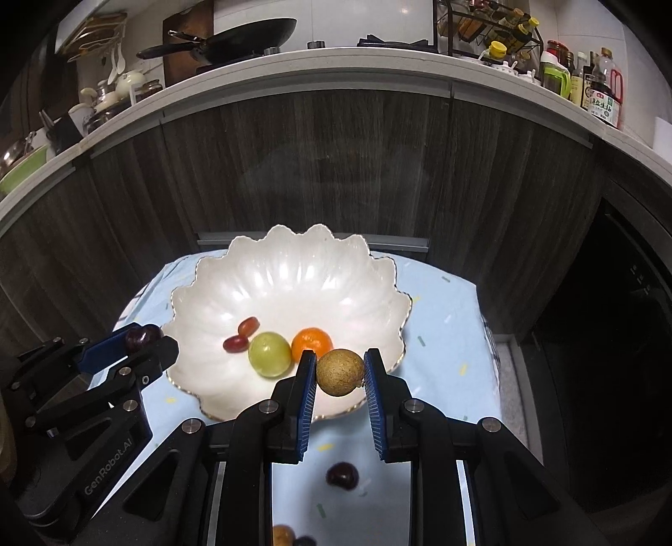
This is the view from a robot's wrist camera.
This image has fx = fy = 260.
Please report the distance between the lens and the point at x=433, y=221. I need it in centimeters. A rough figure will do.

~51 cm.

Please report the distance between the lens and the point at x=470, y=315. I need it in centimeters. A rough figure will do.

~32 cm.

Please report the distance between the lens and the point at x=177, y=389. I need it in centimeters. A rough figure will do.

~26 cm.

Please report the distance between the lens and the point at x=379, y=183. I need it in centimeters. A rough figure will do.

~47 cm.

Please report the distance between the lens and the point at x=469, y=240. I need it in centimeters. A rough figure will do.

~53 cm.

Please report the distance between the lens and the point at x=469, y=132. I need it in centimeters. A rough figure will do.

~36 cm.

